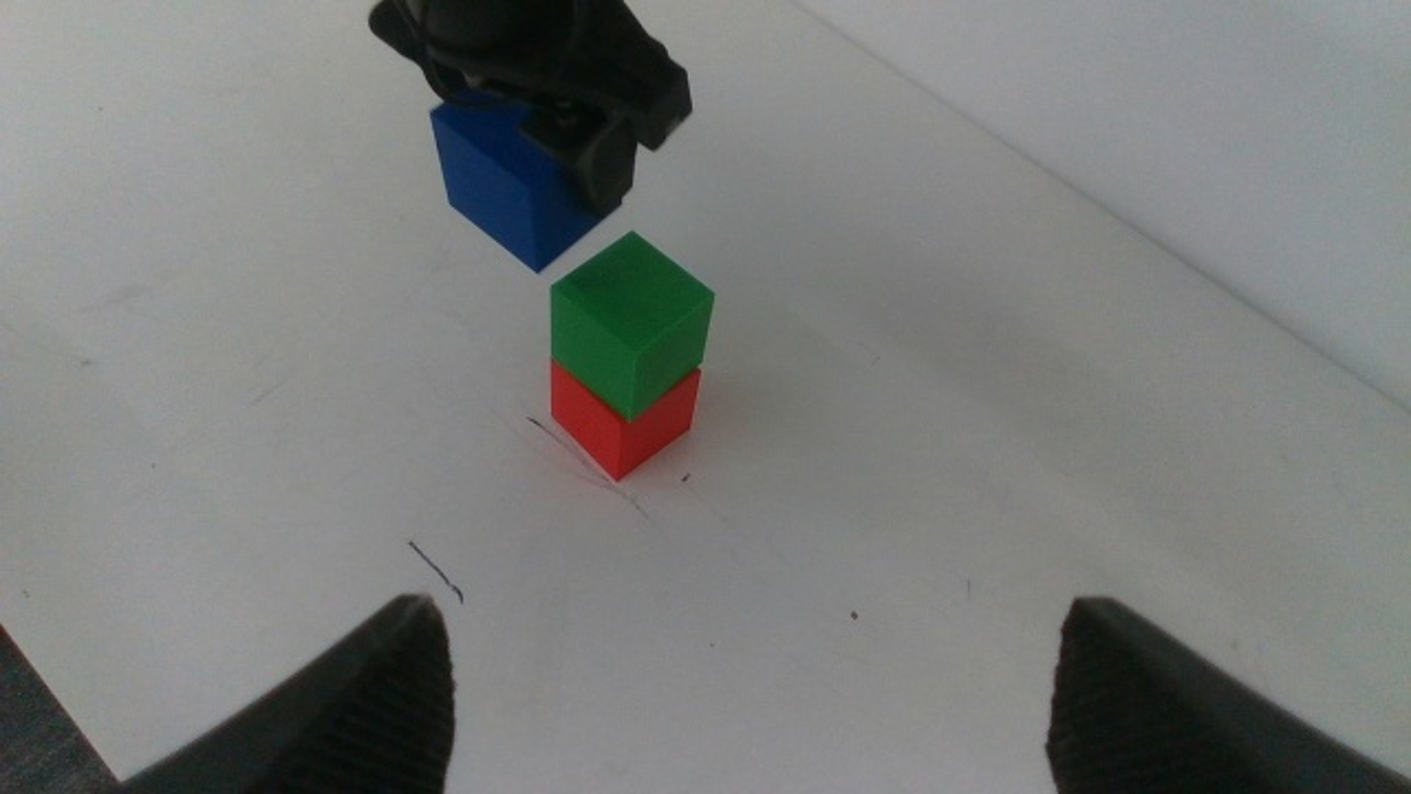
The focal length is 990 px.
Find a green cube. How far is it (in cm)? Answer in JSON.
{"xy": [629, 305], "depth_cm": 41.5}
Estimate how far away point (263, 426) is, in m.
0.475
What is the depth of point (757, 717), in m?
0.421
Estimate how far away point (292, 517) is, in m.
0.450
